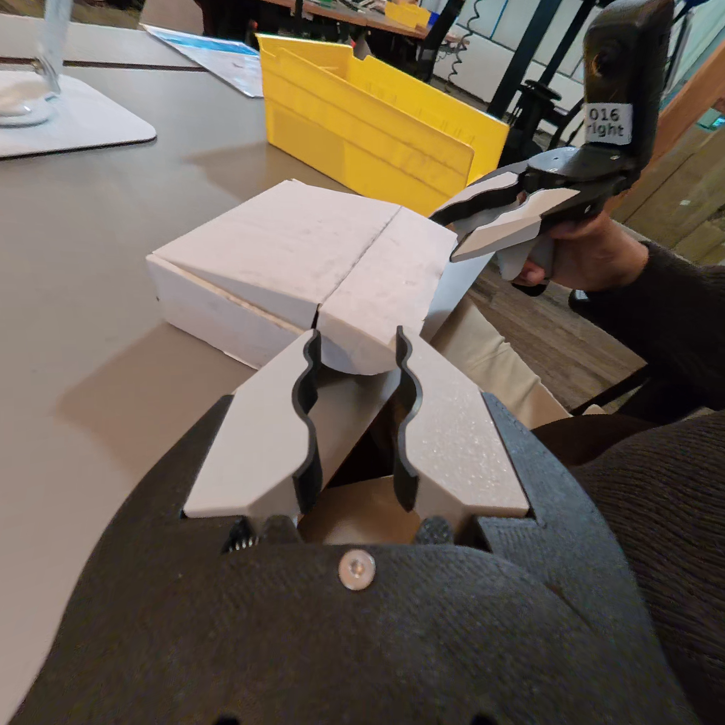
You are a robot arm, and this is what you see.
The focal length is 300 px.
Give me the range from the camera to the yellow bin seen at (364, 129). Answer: 34.8 centimetres.
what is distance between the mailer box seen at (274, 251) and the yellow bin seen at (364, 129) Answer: 26.9 centimetres.
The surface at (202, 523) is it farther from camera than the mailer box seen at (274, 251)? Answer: No.
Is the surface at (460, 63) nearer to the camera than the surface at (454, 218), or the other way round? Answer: The surface at (454, 218).
